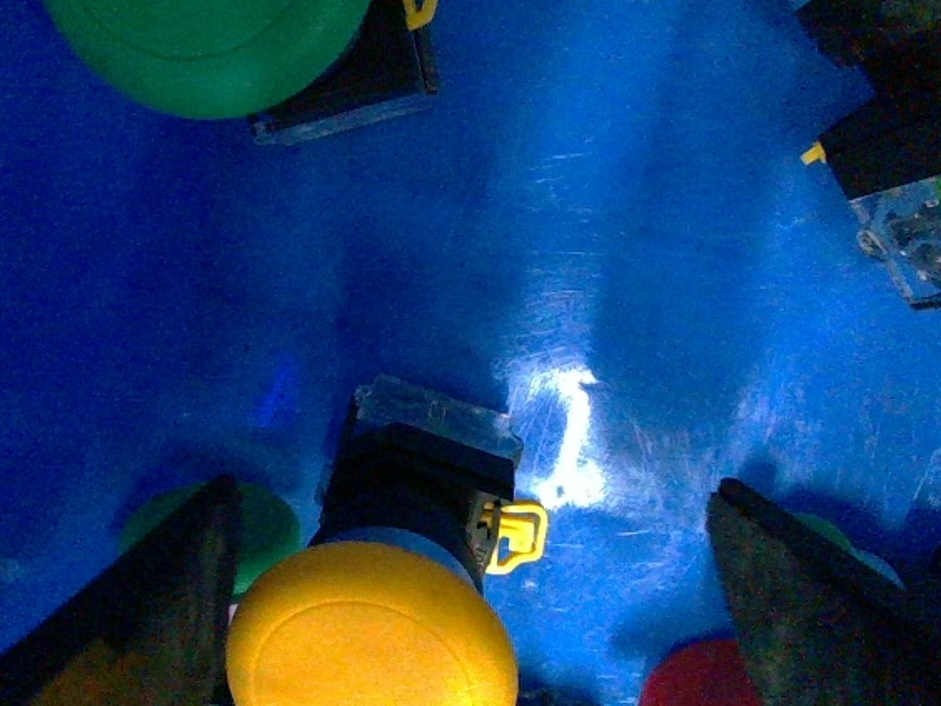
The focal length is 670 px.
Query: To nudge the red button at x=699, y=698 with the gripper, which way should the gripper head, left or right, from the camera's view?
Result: right
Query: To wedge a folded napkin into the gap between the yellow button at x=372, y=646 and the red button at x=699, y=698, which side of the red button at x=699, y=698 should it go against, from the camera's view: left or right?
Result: left
